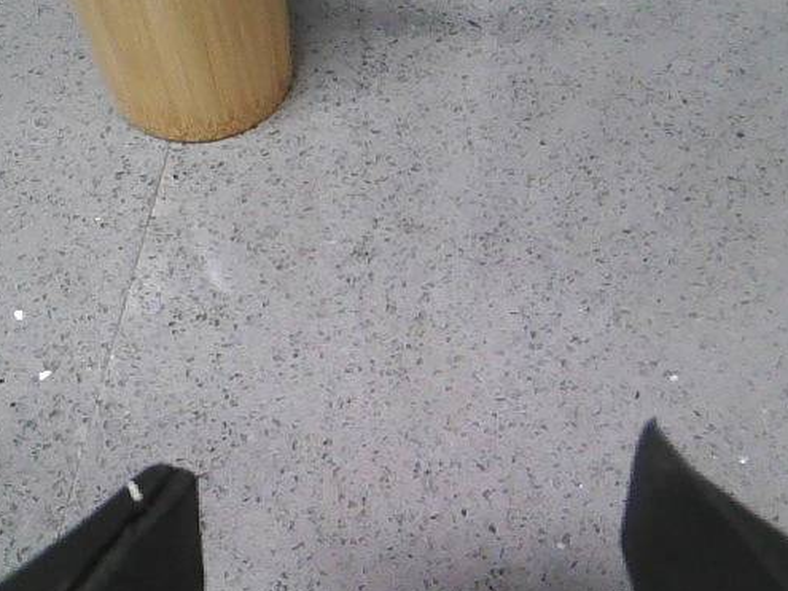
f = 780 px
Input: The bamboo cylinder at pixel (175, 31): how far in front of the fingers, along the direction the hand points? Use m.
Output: about 0.196 m
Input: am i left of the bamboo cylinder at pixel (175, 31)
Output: nope
